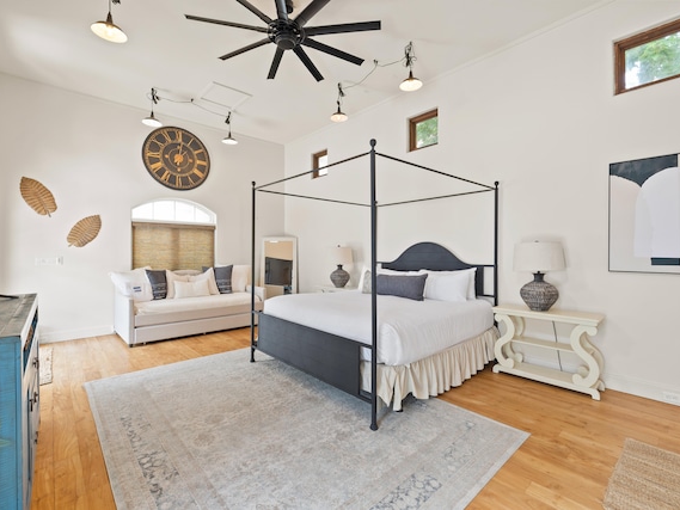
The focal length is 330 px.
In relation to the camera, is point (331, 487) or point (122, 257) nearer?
point (331, 487)

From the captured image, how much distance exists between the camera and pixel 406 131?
15.1 feet

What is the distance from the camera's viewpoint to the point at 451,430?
2276 mm

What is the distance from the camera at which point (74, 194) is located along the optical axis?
460cm

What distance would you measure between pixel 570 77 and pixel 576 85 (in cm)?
11

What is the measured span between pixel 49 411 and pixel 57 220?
117 inches

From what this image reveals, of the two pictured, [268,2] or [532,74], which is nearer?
[268,2]

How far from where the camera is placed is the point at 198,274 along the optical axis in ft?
17.8

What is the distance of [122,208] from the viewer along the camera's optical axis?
4.98 m

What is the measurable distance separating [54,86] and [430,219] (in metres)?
5.28

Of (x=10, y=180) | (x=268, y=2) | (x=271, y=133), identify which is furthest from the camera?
(x=271, y=133)

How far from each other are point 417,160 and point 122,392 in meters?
4.11

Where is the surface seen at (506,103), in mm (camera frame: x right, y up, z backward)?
(1792, 1637, -3593)

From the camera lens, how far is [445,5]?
9.60 ft

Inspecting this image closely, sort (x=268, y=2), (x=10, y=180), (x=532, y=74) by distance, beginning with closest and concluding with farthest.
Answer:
(x=268, y=2) → (x=532, y=74) → (x=10, y=180)

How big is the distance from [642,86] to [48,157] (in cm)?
658

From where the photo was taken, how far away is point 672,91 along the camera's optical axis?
2645 millimetres

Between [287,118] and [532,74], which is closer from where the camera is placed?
[532,74]

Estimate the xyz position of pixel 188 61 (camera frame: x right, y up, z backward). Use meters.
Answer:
(-1.74, 2.22, -3.83)

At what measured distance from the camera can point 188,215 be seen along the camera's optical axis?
18.5ft

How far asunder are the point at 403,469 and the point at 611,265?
252 centimetres

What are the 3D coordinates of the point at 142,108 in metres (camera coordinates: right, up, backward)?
(-2.98, 2.23, -5.06)

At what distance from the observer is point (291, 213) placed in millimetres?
6756
